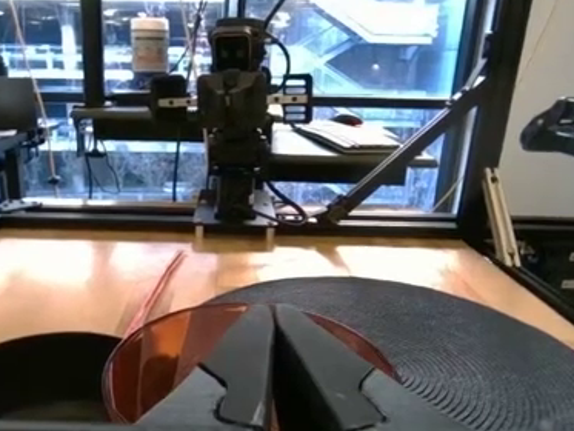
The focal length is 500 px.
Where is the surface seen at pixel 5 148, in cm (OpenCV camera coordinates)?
(-122.5, -29.5, 203.5)

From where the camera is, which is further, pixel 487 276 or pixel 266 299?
pixel 487 276

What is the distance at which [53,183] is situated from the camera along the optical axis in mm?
2673

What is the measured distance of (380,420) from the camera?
6.0cm

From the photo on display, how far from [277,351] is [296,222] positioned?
27.79 inches

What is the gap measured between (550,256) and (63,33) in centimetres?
317.0

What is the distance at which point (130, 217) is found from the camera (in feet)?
2.57

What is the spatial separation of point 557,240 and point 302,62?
273.5cm

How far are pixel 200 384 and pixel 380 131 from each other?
4.158 feet

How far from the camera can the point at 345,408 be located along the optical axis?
0.204ft

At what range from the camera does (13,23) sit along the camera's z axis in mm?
3061

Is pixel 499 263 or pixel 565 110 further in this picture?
pixel 565 110

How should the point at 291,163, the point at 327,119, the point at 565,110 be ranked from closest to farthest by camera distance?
the point at 565,110 < the point at 291,163 < the point at 327,119

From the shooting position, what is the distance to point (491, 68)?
0.73 metres

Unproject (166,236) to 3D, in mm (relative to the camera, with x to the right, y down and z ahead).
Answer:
(-189, 33, 765)

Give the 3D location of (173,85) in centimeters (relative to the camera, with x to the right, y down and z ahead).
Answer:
(-19.6, -22.2, 84.2)

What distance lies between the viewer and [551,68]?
2853 mm

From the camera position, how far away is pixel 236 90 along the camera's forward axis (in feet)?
1.94

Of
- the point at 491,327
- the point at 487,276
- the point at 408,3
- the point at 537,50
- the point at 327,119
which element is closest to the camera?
the point at 491,327

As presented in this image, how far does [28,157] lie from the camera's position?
2.30 metres

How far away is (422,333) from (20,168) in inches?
89.12

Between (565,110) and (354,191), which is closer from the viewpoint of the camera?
(354,191)

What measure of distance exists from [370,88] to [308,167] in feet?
8.25
